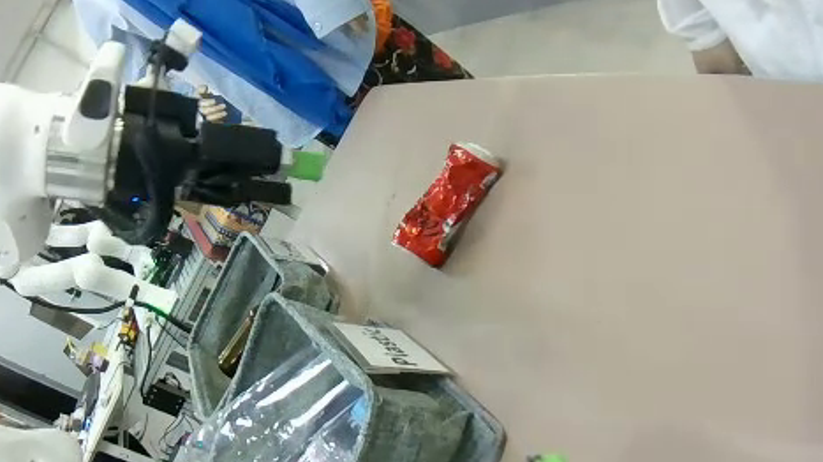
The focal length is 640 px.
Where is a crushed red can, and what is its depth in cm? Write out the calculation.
Pixel: (432, 224)
Endpoints: (415, 253), (481, 149)
Size in pixels = sqrt((481 - 415)^2 + (253 - 149)^2) = 123 px
Actual size ≈ 12.0 cm
Distance from the camera = focal length * actual size / size in pixels = 640 * 12.0 / 123 = 62.4 cm
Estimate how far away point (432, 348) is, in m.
0.573
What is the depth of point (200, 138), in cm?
47.9
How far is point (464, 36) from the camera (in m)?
2.834
